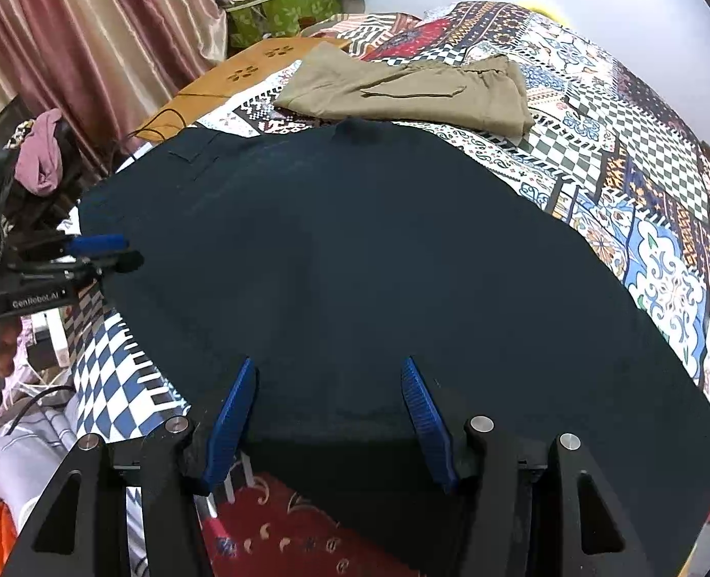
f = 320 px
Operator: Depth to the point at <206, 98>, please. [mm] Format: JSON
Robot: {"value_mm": 561}
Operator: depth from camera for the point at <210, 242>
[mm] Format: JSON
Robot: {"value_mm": 181}
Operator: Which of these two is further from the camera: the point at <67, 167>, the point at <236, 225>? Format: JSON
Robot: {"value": "point at <67, 167>"}
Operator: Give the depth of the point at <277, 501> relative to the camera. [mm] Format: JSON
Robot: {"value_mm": 89}
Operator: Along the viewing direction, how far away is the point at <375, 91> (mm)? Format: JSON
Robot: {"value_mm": 312}
